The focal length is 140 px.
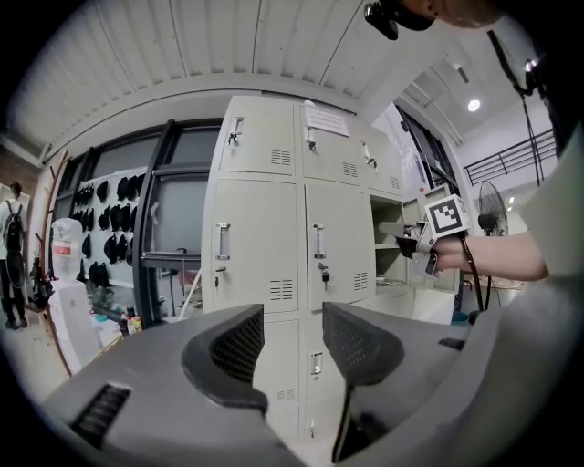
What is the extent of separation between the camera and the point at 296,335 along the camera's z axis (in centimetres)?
38.9

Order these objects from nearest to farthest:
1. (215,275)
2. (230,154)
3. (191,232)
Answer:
(215,275) → (230,154) → (191,232)

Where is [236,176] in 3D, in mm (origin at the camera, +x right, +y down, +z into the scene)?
(-179, -191, 414)

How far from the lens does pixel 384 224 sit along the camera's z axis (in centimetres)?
29.5

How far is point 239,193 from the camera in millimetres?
410

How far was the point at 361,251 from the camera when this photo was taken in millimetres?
480

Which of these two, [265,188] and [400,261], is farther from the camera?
[400,261]

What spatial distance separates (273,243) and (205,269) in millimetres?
216

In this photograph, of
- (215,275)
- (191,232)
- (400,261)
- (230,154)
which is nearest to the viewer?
(215,275)

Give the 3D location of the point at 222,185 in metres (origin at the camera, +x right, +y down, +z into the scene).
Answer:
(-0.221, -0.157, 0.400)

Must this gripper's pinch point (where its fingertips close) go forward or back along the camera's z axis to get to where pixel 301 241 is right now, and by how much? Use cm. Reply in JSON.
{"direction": "forward", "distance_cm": 32.6}

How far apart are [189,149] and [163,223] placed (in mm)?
894

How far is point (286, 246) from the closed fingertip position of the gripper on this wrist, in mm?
314

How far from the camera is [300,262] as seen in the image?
426 millimetres

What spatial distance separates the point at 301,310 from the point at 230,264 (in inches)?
10.34

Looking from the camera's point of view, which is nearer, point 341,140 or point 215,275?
point 215,275

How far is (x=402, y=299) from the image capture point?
507 mm

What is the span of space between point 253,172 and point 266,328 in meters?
0.50

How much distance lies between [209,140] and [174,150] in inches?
17.26

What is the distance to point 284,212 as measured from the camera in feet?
1.43

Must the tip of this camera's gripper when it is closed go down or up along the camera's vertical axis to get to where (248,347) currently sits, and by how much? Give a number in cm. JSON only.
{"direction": "down", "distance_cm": 3.3}

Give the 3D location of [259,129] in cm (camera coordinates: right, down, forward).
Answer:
(-12.5, -41.5, 45.6)

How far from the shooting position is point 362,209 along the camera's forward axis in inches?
19.99

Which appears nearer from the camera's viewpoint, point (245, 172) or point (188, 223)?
point (245, 172)

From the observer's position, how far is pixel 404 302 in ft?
1.67

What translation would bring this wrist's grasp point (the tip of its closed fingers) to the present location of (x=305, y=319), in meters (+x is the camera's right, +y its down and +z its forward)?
(0.036, 0.222, 0.293)

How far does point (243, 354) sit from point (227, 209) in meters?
0.39
